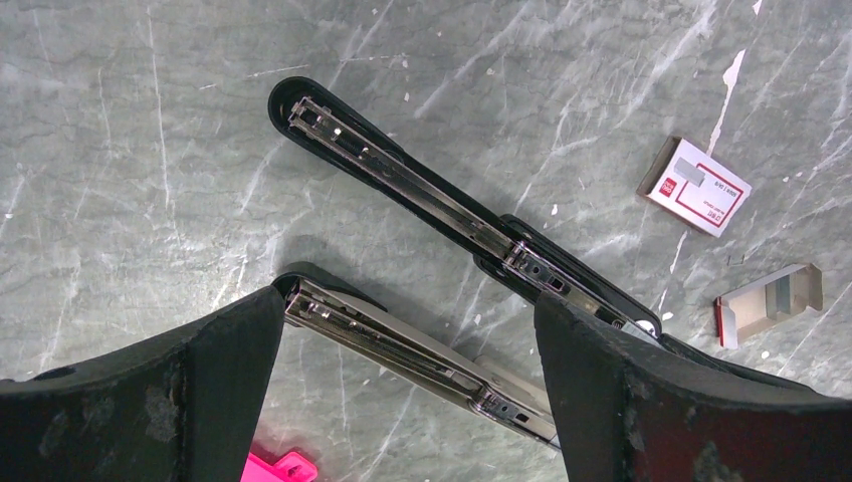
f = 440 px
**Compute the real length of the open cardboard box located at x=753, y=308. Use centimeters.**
8.1 centimeters

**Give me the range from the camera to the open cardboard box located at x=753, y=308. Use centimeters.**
32.0 centimeters

